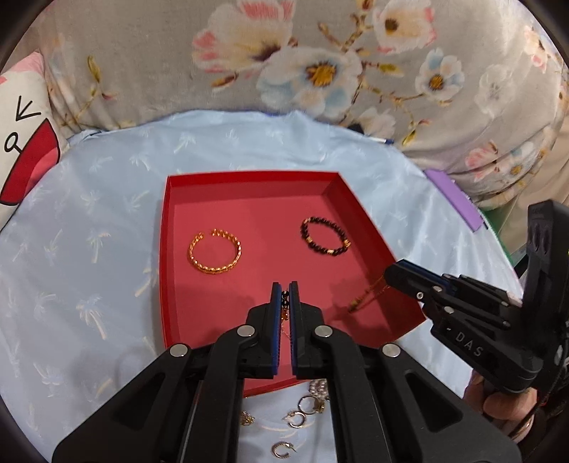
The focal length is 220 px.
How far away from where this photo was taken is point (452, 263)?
0.32 metres

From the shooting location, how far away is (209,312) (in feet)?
0.64

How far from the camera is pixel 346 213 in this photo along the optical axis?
0.31 m

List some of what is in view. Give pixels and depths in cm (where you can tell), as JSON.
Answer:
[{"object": "red tray", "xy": [167, 271], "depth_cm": 18.1}, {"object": "blue cloth", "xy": [88, 271]}, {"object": "gold bangle", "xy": [215, 250]}, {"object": "thin gold chain necklace", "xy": [284, 312]}]

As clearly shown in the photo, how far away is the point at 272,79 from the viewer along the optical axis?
371mm

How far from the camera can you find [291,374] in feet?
0.56

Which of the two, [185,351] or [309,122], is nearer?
[185,351]

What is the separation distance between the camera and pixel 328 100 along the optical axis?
1.423 feet

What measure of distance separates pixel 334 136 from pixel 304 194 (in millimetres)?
212

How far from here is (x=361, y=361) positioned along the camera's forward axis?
2.35 inches

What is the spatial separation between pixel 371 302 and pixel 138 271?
271mm

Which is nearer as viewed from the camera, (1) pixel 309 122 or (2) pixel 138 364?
(2) pixel 138 364

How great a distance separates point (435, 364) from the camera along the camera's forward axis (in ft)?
0.64

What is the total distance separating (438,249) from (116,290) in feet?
1.65

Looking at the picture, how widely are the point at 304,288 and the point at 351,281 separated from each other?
0.06 m

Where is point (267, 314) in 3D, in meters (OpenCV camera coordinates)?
(-0.007, 0.036, 0.091)

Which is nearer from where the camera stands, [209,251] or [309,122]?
[209,251]

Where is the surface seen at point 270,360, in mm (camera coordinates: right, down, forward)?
(-5, 45, 66)
